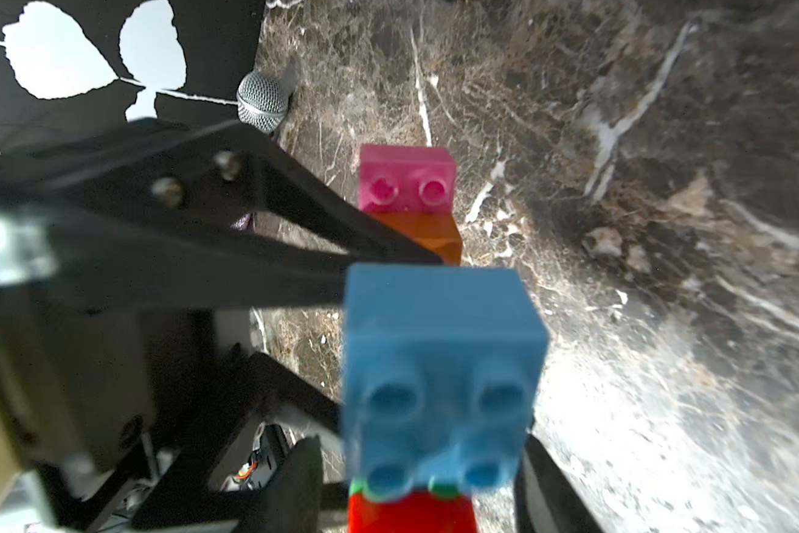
vertical error from the tool axis to the blue block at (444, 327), wrist view (mm; use signs: + is down)	-46
L/R of the microphone at (262, 97) w.r.t. gripper	left
axial distance tip to the microphone at (262, 97) (mm)	348
the pink brick along-axis offset from the fingertips (mm)	64
